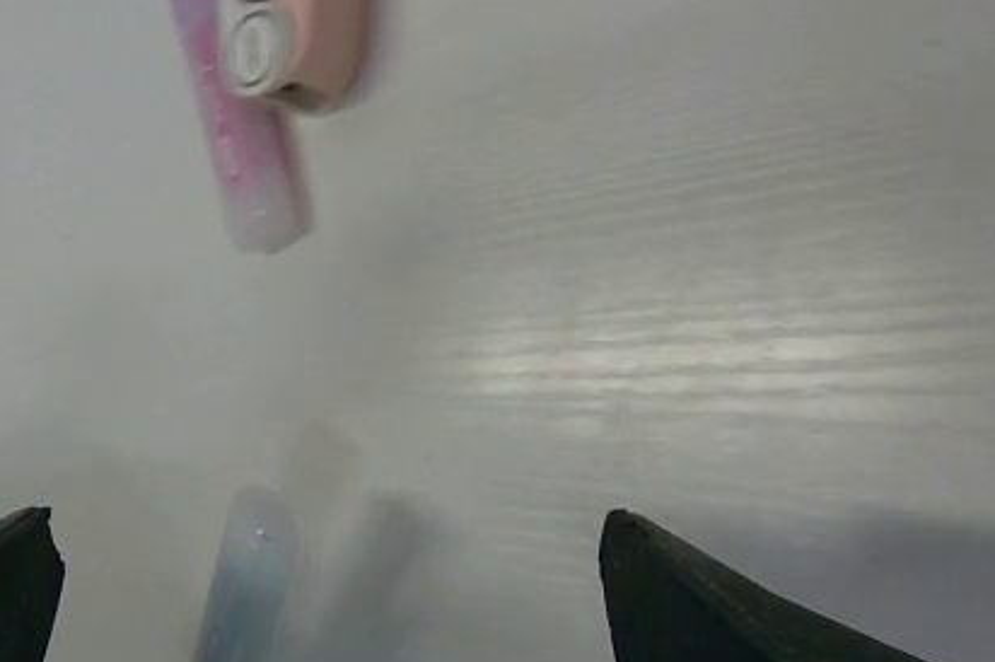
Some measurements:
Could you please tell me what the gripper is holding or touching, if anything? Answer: Nothing that can be seen.
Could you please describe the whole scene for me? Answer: A pale surface with faint streaks and a bright patch of reflected light fills most of the view. At the upper left, a pink, pen-like item lies partly under a peach-coloured object with a white end, and a translucent bluish, pen-like item enters from the bottom. Two dark gripper jaws show at the lower edge.
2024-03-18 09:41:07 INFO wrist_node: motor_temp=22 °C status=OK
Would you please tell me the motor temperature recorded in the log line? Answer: 22 °C
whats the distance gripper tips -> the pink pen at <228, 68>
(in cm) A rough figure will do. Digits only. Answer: 17
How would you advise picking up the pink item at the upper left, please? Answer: Lift the peach-coloured object off it first, then grip the pink item gently across its narrow sides.
